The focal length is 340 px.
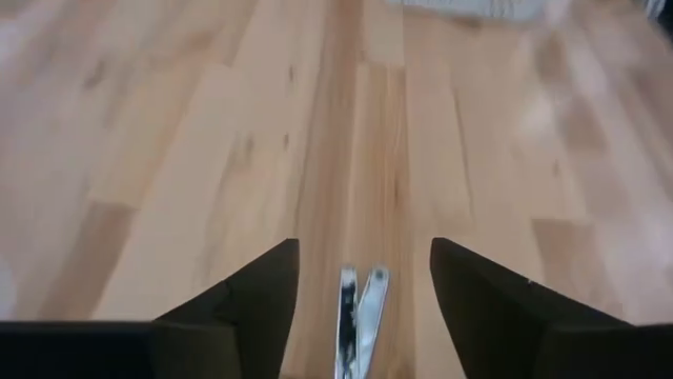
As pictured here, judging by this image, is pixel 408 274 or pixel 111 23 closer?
pixel 408 274

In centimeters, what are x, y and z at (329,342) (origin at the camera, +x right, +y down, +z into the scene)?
(-0.5, 8.4, 19.0)

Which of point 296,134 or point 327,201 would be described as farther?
point 296,134

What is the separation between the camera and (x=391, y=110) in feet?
0.99

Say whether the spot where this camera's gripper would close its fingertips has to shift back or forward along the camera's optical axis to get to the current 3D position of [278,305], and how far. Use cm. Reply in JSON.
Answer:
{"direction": "back", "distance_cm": 3.1}

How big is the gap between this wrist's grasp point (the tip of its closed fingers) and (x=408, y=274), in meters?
0.12

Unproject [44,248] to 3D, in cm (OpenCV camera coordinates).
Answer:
(-17.3, 3.3, 19.8)

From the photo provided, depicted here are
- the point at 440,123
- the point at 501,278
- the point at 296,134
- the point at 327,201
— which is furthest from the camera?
the point at 440,123

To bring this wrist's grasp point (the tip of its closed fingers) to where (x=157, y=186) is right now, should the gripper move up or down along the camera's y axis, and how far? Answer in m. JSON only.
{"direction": "up", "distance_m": 0.023}

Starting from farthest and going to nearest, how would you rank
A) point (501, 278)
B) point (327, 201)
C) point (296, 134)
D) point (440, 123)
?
point (440, 123)
point (296, 134)
point (327, 201)
point (501, 278)

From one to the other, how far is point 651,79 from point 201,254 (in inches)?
19.56

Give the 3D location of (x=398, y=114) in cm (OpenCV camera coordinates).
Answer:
(5.2, -6.9, 29.9)

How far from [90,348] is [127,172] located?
23.5 centimetres

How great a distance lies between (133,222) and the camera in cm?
21.4

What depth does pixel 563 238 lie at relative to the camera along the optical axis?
0.812 feet

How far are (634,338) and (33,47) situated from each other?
0.41m

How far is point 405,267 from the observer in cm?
22.0

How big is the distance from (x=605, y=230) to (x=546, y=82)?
0.17 meters

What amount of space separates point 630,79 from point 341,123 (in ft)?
1.12

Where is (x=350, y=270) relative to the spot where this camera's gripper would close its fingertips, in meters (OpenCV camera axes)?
(-0.003, 0.029, 0.103)

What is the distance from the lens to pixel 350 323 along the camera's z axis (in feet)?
0.64

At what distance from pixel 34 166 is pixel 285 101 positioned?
0.18m

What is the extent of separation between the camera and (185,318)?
5.8cm

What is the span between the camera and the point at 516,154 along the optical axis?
290 mm

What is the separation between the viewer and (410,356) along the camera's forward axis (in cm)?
19.1

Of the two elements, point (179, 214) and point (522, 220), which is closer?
point (179, 214)

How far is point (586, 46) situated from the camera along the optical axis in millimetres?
402
